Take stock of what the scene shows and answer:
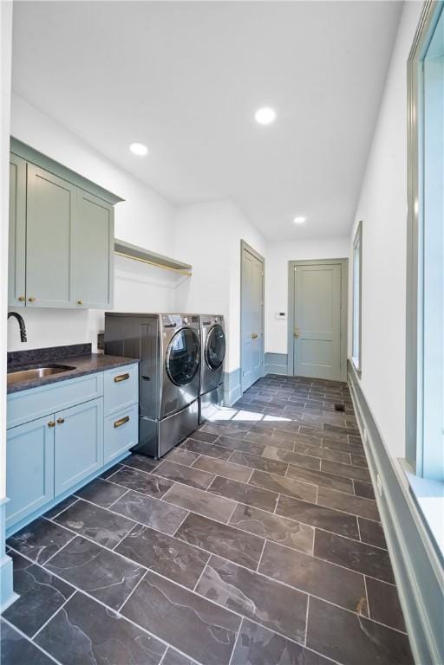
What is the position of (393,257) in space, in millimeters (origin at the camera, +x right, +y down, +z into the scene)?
(941, -412, 1459)

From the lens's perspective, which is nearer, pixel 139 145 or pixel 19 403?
pixel 19 403

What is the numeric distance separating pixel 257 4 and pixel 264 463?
289 cm

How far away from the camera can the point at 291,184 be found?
10.2ft

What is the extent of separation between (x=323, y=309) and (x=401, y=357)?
4.05 m

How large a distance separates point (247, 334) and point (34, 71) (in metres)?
3.43

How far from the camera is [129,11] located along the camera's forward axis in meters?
1.37

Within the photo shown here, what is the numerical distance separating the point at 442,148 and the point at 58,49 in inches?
84.4

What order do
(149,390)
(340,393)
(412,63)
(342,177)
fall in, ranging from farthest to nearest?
(340,393), (342,177), (149,390), (412,63)

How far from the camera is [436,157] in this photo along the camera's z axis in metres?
1.00

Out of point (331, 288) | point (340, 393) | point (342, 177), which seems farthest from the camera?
point (331, 288)

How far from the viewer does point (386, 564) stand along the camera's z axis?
1.34 meters

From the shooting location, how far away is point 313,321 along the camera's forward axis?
5.20 m

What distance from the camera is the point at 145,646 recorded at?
3.27 feet

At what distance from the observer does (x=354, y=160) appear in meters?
2.61

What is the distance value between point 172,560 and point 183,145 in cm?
308

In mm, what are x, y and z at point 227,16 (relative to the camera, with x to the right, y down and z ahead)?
(29, -1636, 1374)

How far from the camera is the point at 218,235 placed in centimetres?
351

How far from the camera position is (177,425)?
2.52 meters

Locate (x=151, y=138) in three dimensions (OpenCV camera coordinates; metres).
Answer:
(-0.63, -1.73, 2.35)

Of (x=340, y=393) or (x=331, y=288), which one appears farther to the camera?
(x=331, y=288)

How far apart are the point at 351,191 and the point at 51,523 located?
165 inches

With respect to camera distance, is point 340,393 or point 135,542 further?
point 340,393
